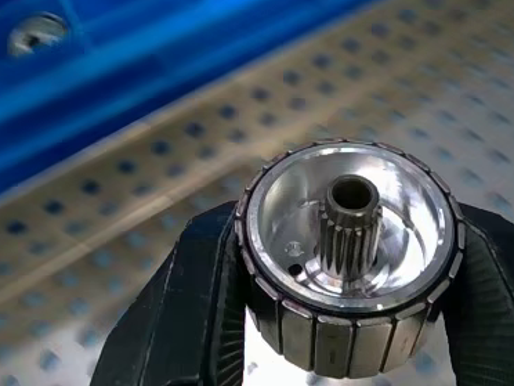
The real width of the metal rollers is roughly 3.2cm.
